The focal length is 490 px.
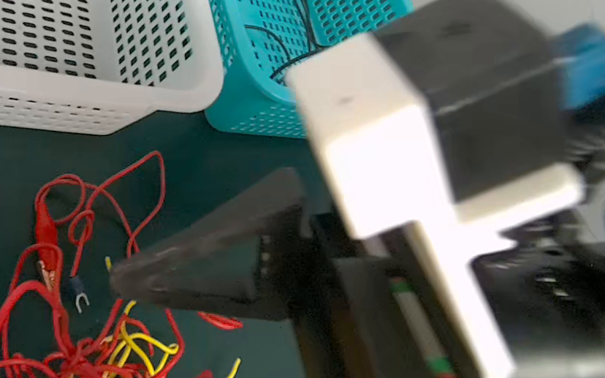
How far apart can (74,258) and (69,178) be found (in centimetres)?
5.4

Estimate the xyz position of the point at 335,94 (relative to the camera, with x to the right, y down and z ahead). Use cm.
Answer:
(0.6, -1.8, 10.2)

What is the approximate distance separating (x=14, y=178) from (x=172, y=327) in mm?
142

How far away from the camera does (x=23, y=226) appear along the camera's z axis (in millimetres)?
288

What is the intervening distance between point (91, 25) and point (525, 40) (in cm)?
37.2

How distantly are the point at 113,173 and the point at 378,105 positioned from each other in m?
0.295

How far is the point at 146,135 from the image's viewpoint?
381 mm

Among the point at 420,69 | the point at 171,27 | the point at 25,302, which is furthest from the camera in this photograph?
the point at 171,27

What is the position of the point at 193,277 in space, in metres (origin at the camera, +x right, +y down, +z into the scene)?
(-0.038, 0.028, 0.168)

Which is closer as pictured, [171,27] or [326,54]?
[326,54]

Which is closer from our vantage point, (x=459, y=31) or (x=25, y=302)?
(x=459, y=31)

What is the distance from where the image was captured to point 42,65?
335mm

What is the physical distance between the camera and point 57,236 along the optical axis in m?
0.297

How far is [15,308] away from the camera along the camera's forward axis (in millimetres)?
269

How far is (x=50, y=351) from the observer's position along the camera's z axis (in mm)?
274

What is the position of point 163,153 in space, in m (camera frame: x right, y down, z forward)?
(-0.114, -0.027, 0.385)

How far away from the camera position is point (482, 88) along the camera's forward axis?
0.095 metres

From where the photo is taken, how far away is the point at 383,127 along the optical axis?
0.311ft

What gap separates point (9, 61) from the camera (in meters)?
0.318

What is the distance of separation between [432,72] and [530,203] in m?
0.031

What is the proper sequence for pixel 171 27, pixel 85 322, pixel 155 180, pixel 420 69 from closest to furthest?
1. pixel 420 69
2. pixel 85 322
3. pixel 171 27
4. pixel 155 180

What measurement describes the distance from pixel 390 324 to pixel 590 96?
72mm

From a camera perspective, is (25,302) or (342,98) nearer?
(342,98)
